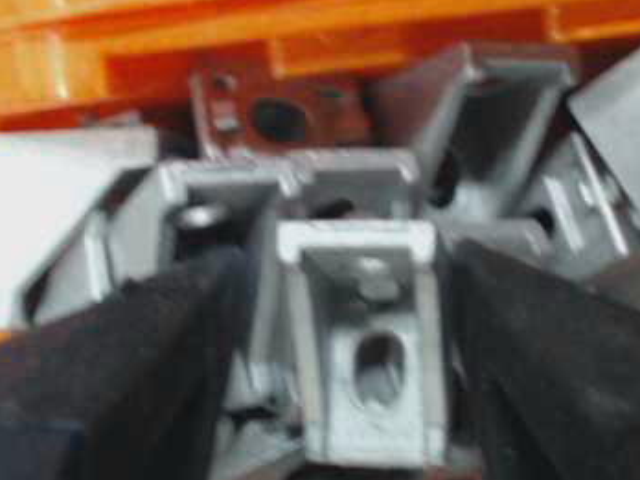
### What is the depth value of the spot at (240, 313)? Roughly is fine.
Approximately 17 centimeters

### Estimate the camera's range to the spot at (593, 138). Roughly is fine.
Approximately 17 centimeters

### What's the distance to the spot at (366, 370) from the camera position? Roughly is fine.
Approximately 17 centimeters

### Give me the depth of the spot at (236, 87). Roughly is fine.
Approximately 17 centimeters

### Estimate, in the real 3D scene, the distance from the spot at (366, 370) to the spot at (567, 219). Roughly is fine.
Approximately 4 centimeters

### Measure how far the spot at (453, 140) and the spot at (457, 425) are from each other. Roughly is fine.
Approximately 4 centimeters

### Depth reading at the spot at (457, 425)? Roughly is fine.
Approximately 17 centimeters

